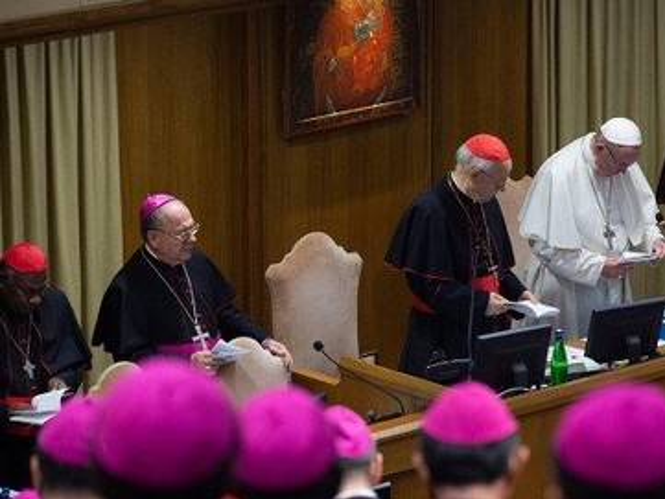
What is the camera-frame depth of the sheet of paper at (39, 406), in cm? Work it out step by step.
Edge pixels: (10, 421), (66, 388)
Actual size parallel to the image plane ≈ 24.2 cm
Size in the image = sqrt((66 - 10)^2 + (421 - 388)^2) = 65 px
Focal length ≈ 4200 px
Depth = focal length * actual size / size in the image = 4200 * 24.2 / 65 = 1563.7 cm
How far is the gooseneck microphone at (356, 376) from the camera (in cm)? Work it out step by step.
Edge pixels: (312, 346), (406, 412)
Actual size parallel to the image plane ≈ 40.8 cm
Size in the image = sqrt((406 - 312)^2 + (412 - 346)^2) = 115 px
Depth = focal length * actual size / size in the image = 4200 * 40.8 / 115 = 1490.1 cm
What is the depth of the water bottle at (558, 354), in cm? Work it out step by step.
Edge pixels: (559, 330), (557, 385)
Actual size parallel to the image plane ≈ 19.9 cm
Size in the image = sqrt((559 - 557)^2 + (385 - 330)^2) = 55 px
Depth = focal length * actual size / size in the image = 4200 * 19.9 / 55 = 1519.6 cm
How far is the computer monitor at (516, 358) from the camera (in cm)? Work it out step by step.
Edge pixels: (471, 359), (547, 359)
Actual size parallel to the image plane ≈ 26.5 cm
Size in the image = 547 - 471 = 76 px
Depth = focal length * actual size / size in the image = 4200 * 26.5 / 76 = 1464.5 cm
